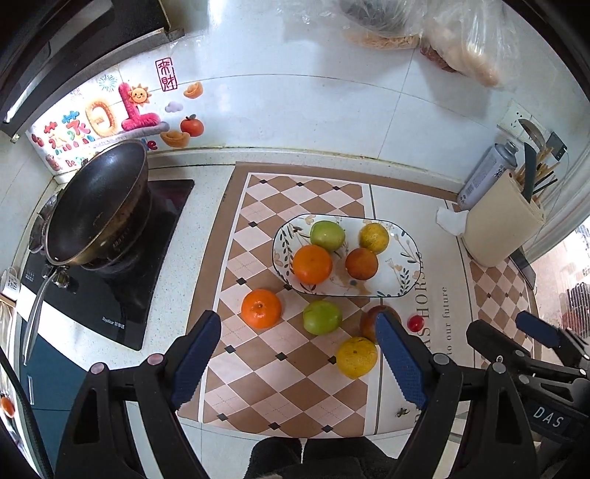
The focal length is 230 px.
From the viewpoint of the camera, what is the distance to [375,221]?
42.2 cm

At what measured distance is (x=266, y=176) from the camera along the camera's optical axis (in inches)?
19.80

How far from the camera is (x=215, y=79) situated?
0.327m

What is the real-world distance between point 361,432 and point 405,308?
234 mm

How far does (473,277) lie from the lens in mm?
400

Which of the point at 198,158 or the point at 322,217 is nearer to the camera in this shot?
the point at 322,217

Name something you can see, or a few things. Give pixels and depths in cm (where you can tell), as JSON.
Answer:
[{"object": "induction hob", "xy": [110, 294], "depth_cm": 34.5}, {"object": "green apple", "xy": [326, 235], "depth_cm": 36.8}, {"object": "floral oval plate", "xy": [401, 279], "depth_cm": 38.2}, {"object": "black wok", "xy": [96, 206]}, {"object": "yellow citrus", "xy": [373, 237], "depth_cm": 36.8}]

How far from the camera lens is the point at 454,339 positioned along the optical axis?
1.106 feet

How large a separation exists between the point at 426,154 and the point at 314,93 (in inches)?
11.99

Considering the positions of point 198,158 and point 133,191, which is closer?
point 133,191

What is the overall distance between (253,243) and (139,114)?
17.15 inches

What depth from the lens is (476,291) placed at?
0.385 m

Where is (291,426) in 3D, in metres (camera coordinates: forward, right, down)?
(0.271, -0.009, 0.274)

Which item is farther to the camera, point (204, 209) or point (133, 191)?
point (204, 209)

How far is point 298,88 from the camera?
35.2 centimetres

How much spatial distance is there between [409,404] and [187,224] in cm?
55.2

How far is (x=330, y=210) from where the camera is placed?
1.523 ft

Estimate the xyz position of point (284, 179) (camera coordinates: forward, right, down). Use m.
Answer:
(0.500, -0.027, -0.161)
